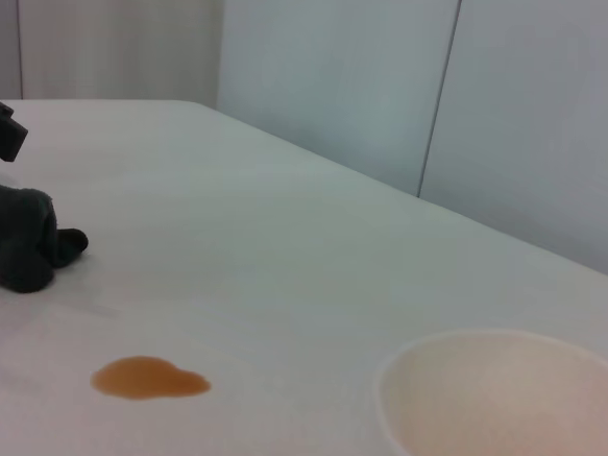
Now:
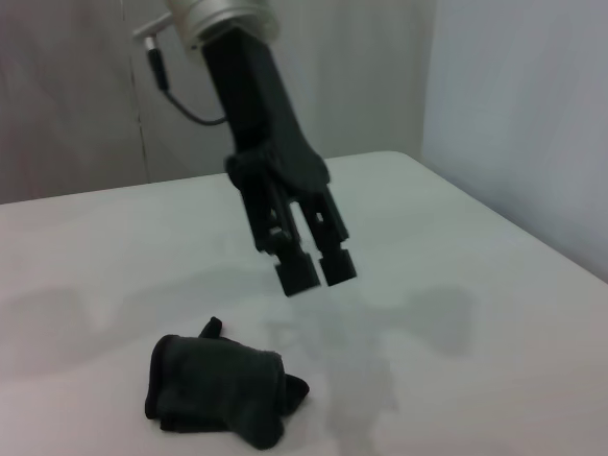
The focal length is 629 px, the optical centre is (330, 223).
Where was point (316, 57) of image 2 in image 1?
[101, 33]
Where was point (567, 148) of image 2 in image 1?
[360, 71]
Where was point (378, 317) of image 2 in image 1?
[172, 202]
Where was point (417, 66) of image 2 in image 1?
[211, 33]
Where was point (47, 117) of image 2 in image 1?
out of view
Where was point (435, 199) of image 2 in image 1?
[233, 131]
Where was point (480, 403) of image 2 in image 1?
[285, 258]
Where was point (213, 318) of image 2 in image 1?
out of view
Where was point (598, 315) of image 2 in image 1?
[394, 205]
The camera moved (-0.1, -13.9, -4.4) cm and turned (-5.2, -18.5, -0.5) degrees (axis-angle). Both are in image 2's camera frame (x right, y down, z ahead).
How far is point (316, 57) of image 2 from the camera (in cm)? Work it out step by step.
Match in image 1: (101, 33)
Lens distortion: small
With the camera's turn undone = (101, 33) rotated by (5.2, 18.5, 0.5) degrees = (312, -19)
Shift in y = -19 - 57 = -76 px
Pixels from centre = -19 - 223 = -242 px
Depth = (focal length * move down - pixels from centre * move ahead) / shift = (629 * (-13.9) - (-242) * (-4.4)) / (-76) = (-8743.1 - 1064.8) / (-76) = -9807.9 / (-76) = 129.1 cm
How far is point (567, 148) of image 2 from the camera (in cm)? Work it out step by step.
Match in image 1: (360, 71)
Lens distortion: small
With the camera's turn undone = (360, 71) rotated by (5.2, 18.5, 0.5) degrees = (580, -4)
Shift in y = -4 - 148 = -152 px
Pixels from centre = -4 - 223 = -227 px
Depth = (focal length * move down - pixels from centre * move ahead) / shift = (629 * (-13.9) - (-227) * (-4.4)) / (-152) = (-8743.1 - 998.8) / (-152) = -9741.9 / (-152) = 64.1 cm
